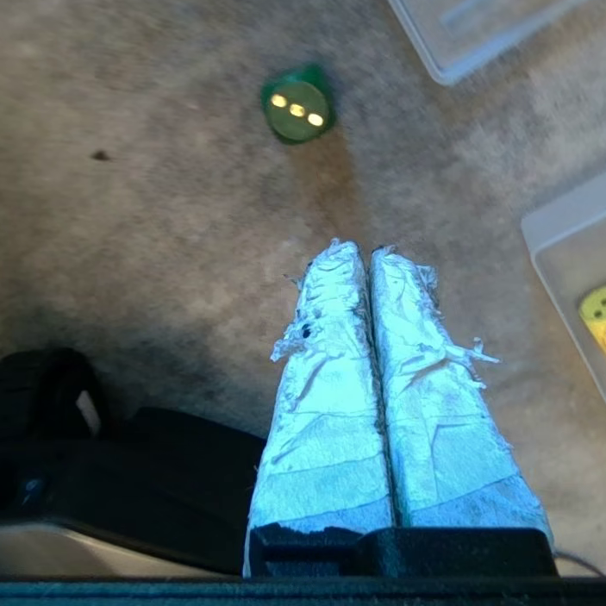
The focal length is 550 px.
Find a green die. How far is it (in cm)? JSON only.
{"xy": [298, 109], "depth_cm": 41.2}
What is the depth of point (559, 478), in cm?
66.4
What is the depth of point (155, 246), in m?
0.530
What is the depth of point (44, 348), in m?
0.594
